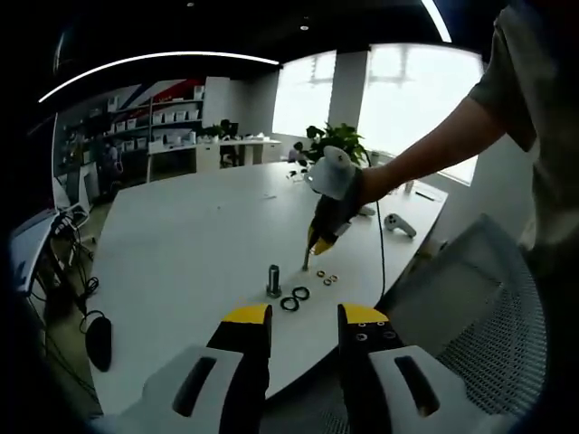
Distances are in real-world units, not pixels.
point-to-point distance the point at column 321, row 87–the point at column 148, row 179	3.57 m
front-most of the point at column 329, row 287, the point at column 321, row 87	the point at column 329, row 287
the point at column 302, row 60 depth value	3.13 m
